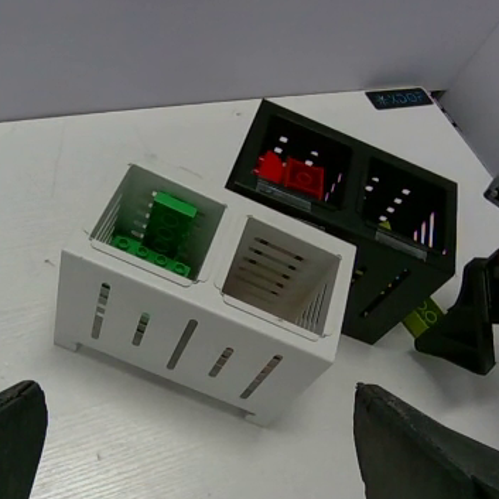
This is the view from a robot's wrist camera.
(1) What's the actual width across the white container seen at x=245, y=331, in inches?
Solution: 7.3in
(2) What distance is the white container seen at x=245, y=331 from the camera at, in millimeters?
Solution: 362mm
